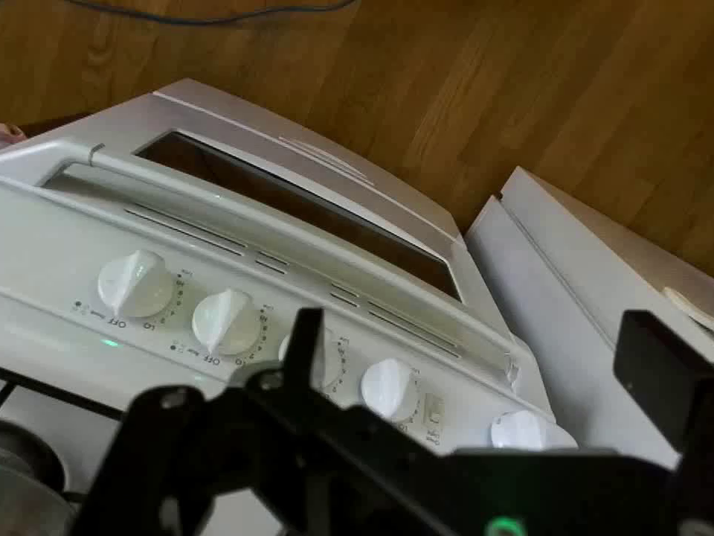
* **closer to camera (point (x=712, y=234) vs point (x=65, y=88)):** point (x=65, y=88)
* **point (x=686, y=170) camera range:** 1.329 metres
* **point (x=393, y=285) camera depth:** 0.564 metres
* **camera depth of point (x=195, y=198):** 0.470 metres
